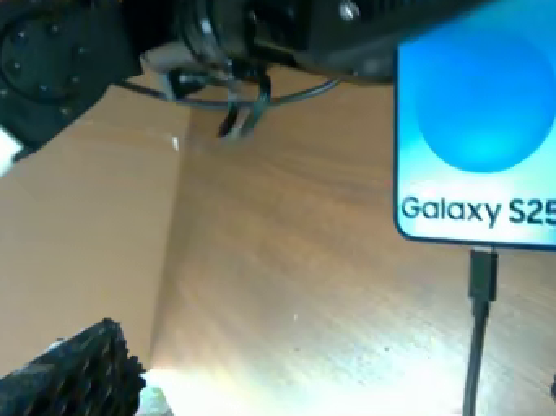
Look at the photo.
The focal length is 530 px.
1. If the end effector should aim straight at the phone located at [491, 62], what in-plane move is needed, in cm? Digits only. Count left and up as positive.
-5.1, 2.3
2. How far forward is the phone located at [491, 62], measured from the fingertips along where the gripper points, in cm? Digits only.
12.1
